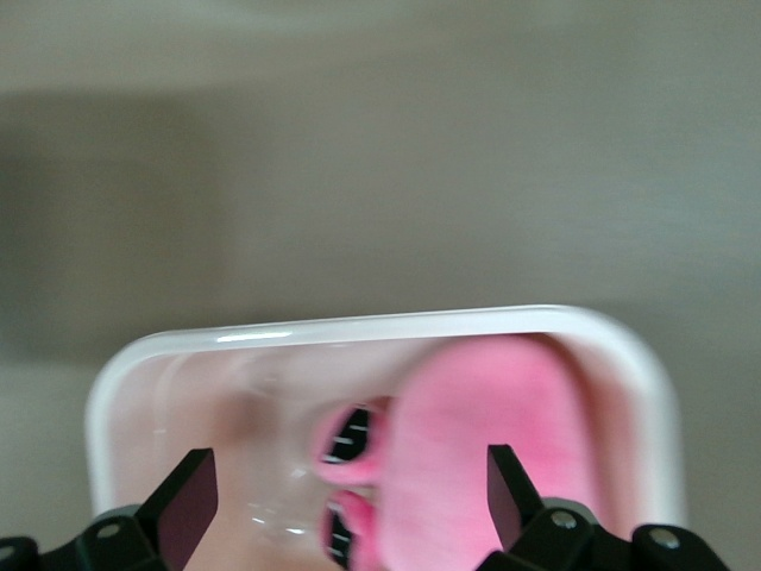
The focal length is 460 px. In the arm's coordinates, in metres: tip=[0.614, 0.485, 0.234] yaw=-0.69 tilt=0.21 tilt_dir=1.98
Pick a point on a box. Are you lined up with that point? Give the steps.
Box: pixel (356, 327)
Spot straight below the gripper: (416, 354)
Gap right in the image ≈ -0.021 m
Gap up in the image ≈ 0.035 m
Image right, in the arm's axes = (cos(yaw), sin(yaw)) = (cos(-0.69), sin(-0.69)) = (0.771, -0.637)
Image up, in the arm's axes = (-sin(yaw), cos(yaw)) = (0.637, 0.771)
Move = gap right * image right + gap up * image up = -0.021 * (0.771, -0.637) + 0.035 * (0.637, 0.771) = (0.006, 0.040) m
Target = tip + move = (0.614, 0.485) + (0.006, 0.040) = (0.620, 0.525) m
Length of the move = sqrt(0.006^2 + 0.040^2) = 0.040 m
Lined up (within 0.02 m)? 0.040 >= 0.02, so no
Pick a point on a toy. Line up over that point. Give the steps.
Toy: pixel (464, 440)
Spot straight below the gripper: (416, 354)
Gap right in the image ≈ 0.038 m
Gap up in the image ≈ -0.036 m
Image right, in the arm's axes = (cos(yaw), sin(yaw)) = (cos(-0.69), sin(-0.69)) = (0.771, -0.637)
Image up, in the arm's axes = (-sin(yaw), cos(yaw)) = (0.637, 0.771)
Move = gap right * image right + gap up * image up = 0.038 * (0.771, -0.637) + (-0.036) * (0.637, 0.771) = (0.006, -0.052) m
Target = tip + move = (0.614, 0.485) + (0.006, -0.052) = (0.620, 0.433) m
Length of the move = sqrt(0.006^2 + (-0.052)^2) = 0.052 m
Already lined up (within 0.02 m)? 0.052 >= 0.02, so no
